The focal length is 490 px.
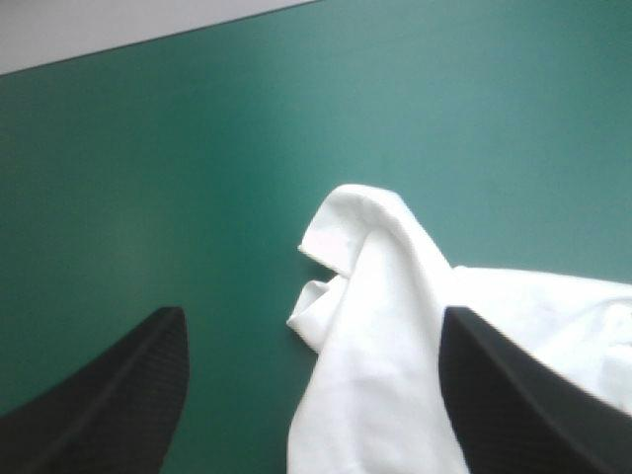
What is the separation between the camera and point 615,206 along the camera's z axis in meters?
0.258

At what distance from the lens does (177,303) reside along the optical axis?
273mm

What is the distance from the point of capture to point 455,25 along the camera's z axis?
31.7cm

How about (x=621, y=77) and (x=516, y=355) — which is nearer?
(x=516, y=355)

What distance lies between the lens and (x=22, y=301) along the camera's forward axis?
28.6 centimetres

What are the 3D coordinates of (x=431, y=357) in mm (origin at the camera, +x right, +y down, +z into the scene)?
(58, 71, 241)

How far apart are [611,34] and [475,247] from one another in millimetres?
162

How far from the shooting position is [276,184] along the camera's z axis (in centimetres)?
29.2

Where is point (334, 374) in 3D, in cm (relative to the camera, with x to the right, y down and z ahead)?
(1.1, 8.1, 24.4)

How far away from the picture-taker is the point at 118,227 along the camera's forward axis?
296 millimetres

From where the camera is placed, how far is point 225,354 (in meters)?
0.258

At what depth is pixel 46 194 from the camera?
0.313 metres

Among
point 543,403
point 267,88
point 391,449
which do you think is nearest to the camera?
point 543,403

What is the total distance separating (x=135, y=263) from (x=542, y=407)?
9.93 inches

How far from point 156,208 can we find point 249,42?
132mm

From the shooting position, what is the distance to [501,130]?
0.931ft

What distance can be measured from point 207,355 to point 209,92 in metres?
0.170

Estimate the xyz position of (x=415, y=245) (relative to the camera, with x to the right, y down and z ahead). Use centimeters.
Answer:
(5.4, 1.7, 25.3)

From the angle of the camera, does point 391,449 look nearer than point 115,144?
Yes

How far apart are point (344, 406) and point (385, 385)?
2.2 cm

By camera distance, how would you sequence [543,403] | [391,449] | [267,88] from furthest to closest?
[267,88] > [391,449] > [543,403]

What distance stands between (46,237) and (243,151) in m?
0.130

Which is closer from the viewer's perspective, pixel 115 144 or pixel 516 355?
pixel 516 355
